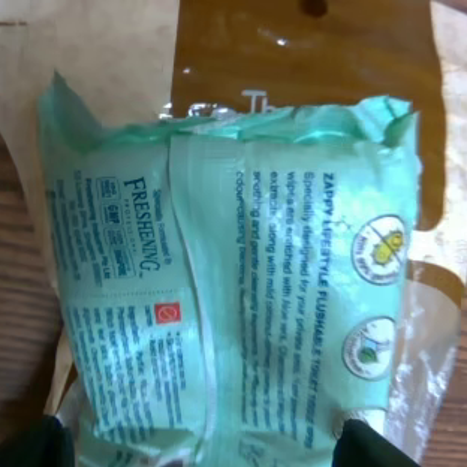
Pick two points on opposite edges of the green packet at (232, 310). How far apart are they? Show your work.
True size ≈ 6.7 cm
Opposite edges: (61, 307), (398, 313)
Apparent size = sqrt((398 - 61)^2 + (313 - 307)^2) = 337 px
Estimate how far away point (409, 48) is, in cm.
12.2
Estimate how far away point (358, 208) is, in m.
0.083
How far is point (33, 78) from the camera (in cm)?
10.9
